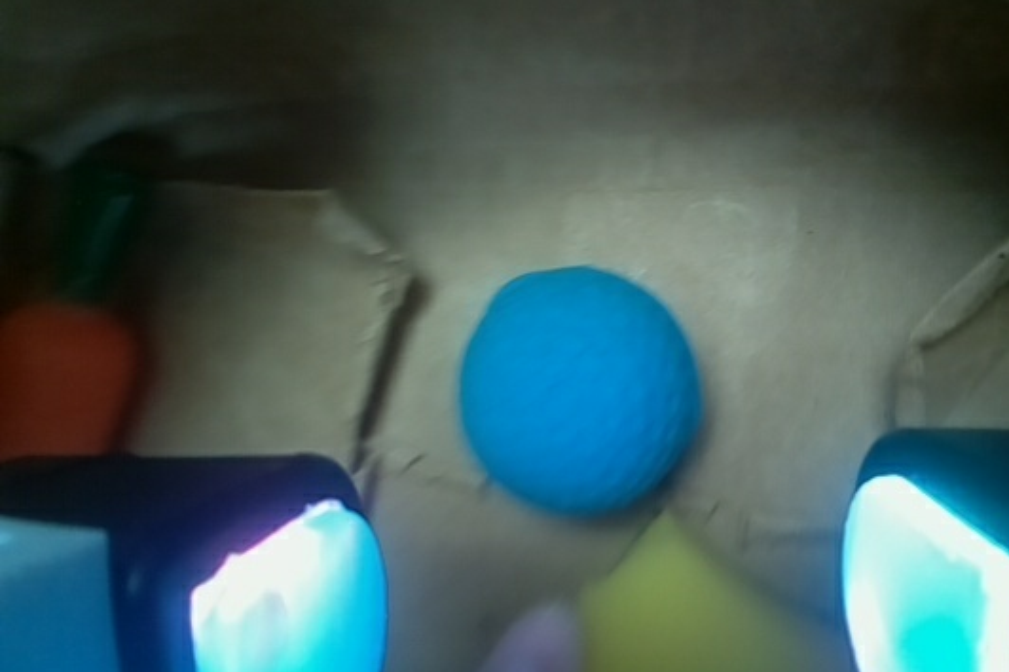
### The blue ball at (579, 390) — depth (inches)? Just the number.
3.7

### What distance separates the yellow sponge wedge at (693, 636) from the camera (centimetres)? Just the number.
9.1

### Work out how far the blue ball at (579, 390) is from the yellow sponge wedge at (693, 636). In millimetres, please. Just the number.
40

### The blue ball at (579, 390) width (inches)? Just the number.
1.6

